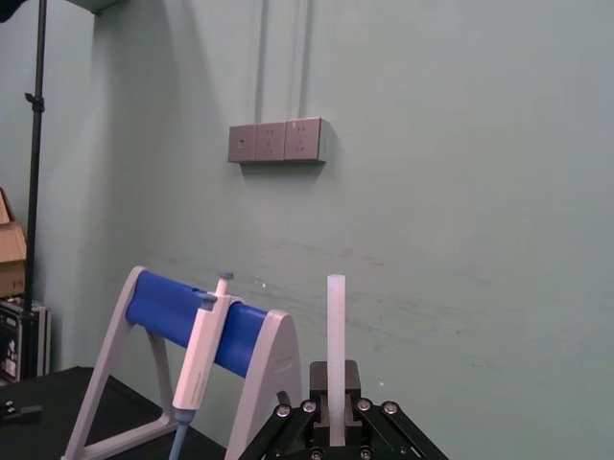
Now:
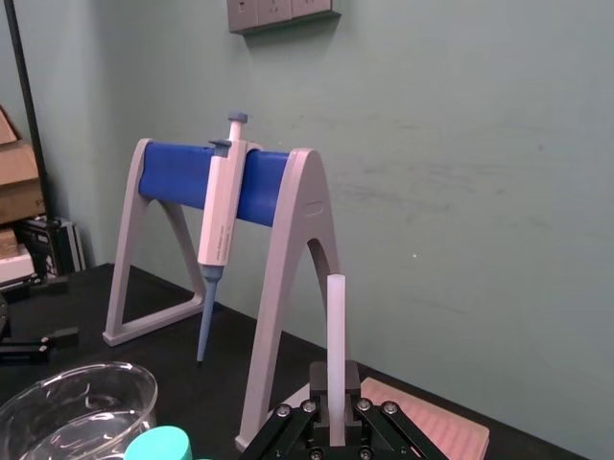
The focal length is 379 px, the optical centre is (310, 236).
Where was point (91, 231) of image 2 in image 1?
[64, 317]
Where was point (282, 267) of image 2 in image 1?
[250, 421]
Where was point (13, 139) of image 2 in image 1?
[6, 221]
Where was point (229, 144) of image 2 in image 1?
[215, 299]
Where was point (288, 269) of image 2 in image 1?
[255, 422]
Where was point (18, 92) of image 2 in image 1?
[22, 177]
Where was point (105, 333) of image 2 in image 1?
[63, 458]
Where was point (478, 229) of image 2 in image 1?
[440, 365]
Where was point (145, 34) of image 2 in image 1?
[152, 149]
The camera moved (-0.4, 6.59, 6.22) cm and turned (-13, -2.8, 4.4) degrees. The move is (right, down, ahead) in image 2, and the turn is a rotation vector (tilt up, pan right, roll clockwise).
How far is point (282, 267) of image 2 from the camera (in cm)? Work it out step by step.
In image 1: (250, 421)
Lens distortion: small
With the camera's turn undone = (250, 421) rotated by (13, 2.8, -4.4) degrees = (283, 326)
Parallax in y = 326 - 267 = 59 px
Pixels from centre = 326 - 236 = 90 px
Depth = (focal length * move down - pixels from centre * move ahead) / parallax = (379 * 6.59 - 90 * 6.22) / 59 = (2497.61 - 559.8) / 59 = 1937.81 / 59 = 32.8 cm
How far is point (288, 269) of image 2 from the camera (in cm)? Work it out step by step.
In image 1: (255, 422)
Lens distortion: small
With the camera's turn undone = (255, 422) rotated by (13, 2.8, -4.4) degrees = (287, 327)
Parallax in y = 327 - 269 = 58 px
Pixels from centre = 327 - 236 = 91 px
Depth = (focal length * move down - pixels from centre * move ahead) / parallax = (379 * 6.59 - 91 * 6.22) / 58 = (2497.61 - 566.02) / 58 = 1931.59 / 58 = 33.3 cm
